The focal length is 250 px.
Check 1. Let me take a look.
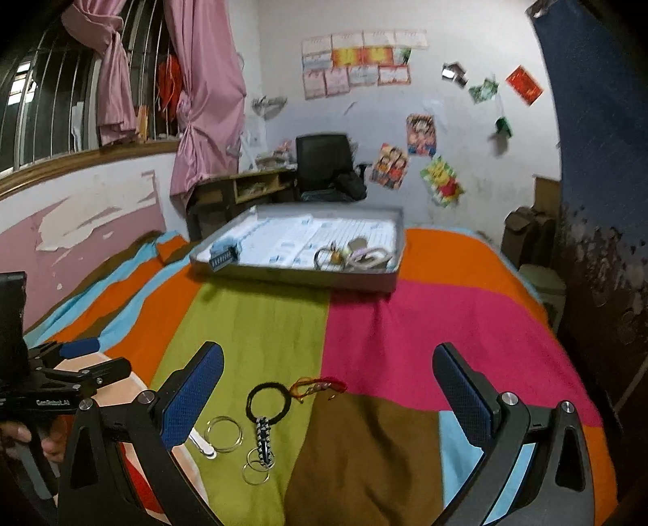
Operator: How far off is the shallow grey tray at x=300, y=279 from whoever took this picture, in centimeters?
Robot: 33.1 centimeters
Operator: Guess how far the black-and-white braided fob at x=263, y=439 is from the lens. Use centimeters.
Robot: 21.2 centimeters
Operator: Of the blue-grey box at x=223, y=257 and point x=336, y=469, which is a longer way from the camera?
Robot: the blue-grey box at x=223, y=257
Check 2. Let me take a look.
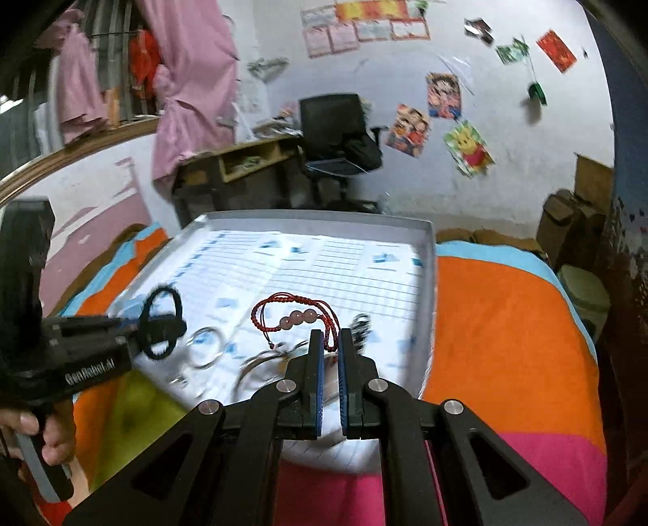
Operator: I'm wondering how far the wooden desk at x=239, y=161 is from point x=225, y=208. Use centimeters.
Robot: 28.1 centimeters
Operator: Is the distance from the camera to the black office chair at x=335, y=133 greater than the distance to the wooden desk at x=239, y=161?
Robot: yes
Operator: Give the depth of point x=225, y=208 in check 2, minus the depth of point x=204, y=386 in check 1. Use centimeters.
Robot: 93.0 centimeters
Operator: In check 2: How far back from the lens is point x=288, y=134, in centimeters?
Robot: 140.9 centimeters
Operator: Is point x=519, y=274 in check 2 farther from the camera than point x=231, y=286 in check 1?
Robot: no
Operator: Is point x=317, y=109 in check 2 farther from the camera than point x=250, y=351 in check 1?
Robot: yes
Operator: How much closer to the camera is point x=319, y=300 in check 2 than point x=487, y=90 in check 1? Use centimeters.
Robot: 115.1 centimeters
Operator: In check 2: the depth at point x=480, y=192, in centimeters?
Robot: 161.2 centimeters
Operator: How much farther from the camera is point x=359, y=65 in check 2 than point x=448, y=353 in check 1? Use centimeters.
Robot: 128.6 centimeters
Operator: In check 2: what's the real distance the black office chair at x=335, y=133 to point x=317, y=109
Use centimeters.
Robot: 24.5 centimeters
